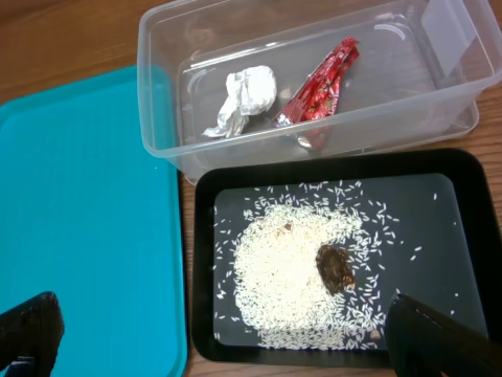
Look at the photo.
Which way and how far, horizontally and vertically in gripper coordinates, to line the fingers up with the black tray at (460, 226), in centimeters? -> 22.7 centimeters to the right and 9.7 centimeters down.
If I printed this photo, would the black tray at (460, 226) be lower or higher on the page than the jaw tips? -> Higher.
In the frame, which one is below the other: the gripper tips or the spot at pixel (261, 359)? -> The spot at pixel (261, 359).
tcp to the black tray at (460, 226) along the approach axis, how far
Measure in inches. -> About 8.2 inches.
